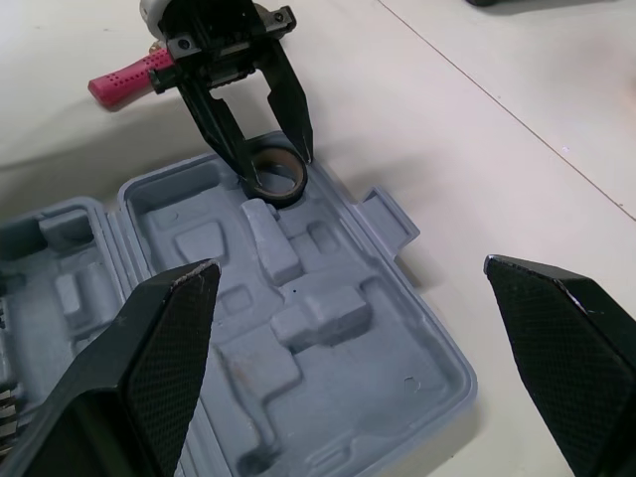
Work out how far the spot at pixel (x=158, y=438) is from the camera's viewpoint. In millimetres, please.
around 65 mm
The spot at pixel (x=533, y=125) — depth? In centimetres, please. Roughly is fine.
around 31 cm
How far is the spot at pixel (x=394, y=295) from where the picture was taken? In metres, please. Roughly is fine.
around 0.21 m
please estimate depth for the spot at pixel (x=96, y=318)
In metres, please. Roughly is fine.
around 0.20 m
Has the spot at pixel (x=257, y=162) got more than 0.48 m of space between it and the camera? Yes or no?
no
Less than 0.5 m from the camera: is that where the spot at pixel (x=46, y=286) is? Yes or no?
yes
